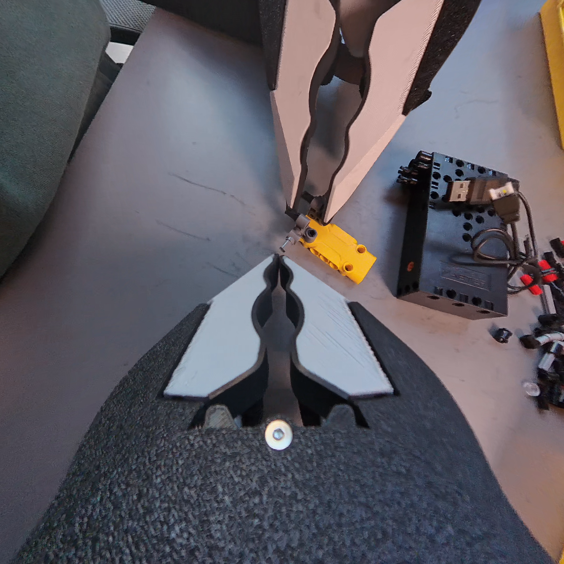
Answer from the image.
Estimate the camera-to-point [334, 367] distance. Approx. 7.1 centimetres
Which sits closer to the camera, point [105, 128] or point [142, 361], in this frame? Point [142, 361]
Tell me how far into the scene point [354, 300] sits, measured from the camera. Approx. 16.0 centimetres
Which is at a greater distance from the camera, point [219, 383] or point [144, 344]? Point [144, 344]
